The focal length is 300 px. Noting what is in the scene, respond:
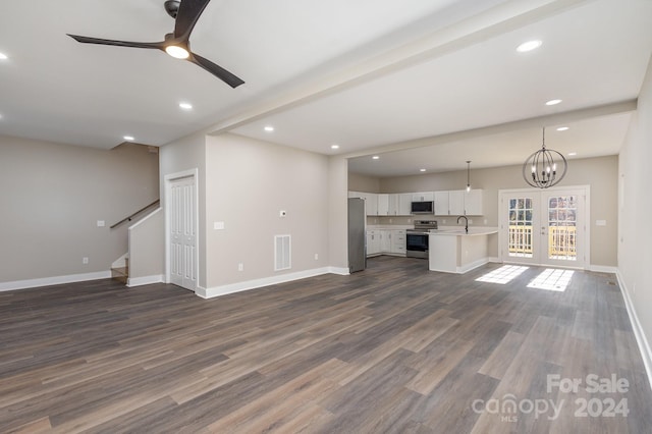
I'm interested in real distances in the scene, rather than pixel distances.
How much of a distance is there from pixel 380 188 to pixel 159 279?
7648 millimetres

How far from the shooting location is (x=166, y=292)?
518cm

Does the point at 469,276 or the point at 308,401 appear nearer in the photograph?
the point at 308,401

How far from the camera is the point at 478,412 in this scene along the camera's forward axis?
201cm

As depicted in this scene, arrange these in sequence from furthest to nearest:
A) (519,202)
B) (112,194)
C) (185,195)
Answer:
(519,202)
(112,194)
(185,195)

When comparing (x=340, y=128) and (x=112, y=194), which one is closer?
(x=340, y=128)

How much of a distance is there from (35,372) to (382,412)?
115 inches

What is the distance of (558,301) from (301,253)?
4517 millimetres

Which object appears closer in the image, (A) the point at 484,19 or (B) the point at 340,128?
(A) the point at 484,19

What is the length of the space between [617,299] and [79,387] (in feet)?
22.7

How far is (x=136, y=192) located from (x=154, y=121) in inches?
123

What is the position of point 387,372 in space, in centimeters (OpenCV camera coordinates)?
(52, 131, 251)

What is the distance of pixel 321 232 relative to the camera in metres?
6.84

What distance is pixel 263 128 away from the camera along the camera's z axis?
16.0 ft

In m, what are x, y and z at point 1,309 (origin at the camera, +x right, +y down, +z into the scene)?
(-4.65, 1.32, 4.27)

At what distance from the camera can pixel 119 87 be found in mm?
3357

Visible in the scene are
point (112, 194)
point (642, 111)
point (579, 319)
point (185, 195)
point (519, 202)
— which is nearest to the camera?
point (642, 111)

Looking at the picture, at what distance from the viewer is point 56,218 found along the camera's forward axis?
591 centimetres

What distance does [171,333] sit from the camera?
3.38m

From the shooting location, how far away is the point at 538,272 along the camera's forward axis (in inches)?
269

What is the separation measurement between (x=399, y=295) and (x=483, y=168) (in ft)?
18.8

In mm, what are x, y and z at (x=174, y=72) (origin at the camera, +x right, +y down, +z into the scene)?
(-1534, -1462, 3023)

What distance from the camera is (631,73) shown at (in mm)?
2986
